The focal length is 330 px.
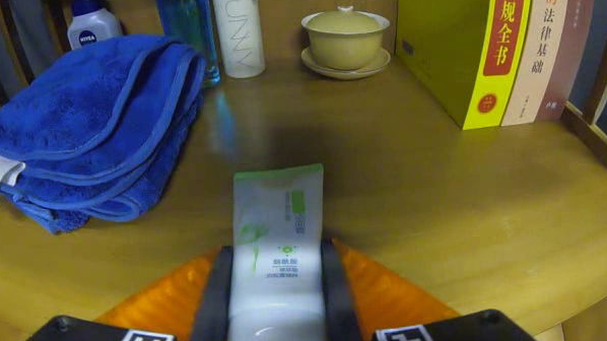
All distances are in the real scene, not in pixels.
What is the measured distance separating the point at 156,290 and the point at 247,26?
0.279 metres

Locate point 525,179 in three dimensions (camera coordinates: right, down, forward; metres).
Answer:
(0.155, 0.014, 0.195)

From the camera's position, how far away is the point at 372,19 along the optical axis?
0.884 feet

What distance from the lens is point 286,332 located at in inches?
3.94

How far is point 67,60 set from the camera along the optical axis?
21.1cm

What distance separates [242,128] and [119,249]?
0.466 feet

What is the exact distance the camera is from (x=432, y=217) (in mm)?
181

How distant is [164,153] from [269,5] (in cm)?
22.6

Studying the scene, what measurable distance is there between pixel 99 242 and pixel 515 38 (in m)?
0.314

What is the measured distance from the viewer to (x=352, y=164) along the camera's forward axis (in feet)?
0.724

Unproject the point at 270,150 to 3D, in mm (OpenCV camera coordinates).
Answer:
(-23, -16, 235)

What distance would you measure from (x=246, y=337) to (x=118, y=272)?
99 mm

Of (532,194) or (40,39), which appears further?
(40,39)

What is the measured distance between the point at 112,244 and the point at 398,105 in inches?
9.85

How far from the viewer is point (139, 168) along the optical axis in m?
0.173

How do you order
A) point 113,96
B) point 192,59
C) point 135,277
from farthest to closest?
point 192,59, point 113,96, point 135,277

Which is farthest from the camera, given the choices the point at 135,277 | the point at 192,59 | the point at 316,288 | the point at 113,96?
the point at 192,59

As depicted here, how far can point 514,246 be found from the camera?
0.158m

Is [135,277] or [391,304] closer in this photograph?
[391,304]

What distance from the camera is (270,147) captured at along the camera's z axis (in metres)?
0.237

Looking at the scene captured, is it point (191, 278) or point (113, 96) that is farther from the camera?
point (113, 96)

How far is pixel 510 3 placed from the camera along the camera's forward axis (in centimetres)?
16.3

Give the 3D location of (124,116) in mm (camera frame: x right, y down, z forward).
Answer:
(-109, -35, 180)
